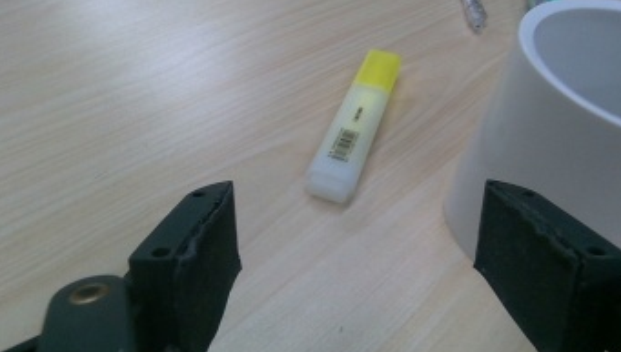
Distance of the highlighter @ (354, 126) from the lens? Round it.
The highlighter @ (354, 126) sits about 22 centimetres away.

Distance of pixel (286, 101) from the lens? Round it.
Pixel (286, 101) sits about 26 centimetres away.

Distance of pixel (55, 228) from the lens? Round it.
Pixel (55, 228) sits about 19 centimetres away.

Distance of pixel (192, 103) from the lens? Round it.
Pixel (192, 103) sits about 25 centimetres away.

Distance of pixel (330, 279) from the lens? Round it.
Pixel (330, 279) sits about 18 centimetres away.

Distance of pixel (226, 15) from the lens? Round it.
Pixel (226, 15) sits about 32 centimetres away.

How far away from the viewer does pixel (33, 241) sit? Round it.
It's 19 centimetres away.

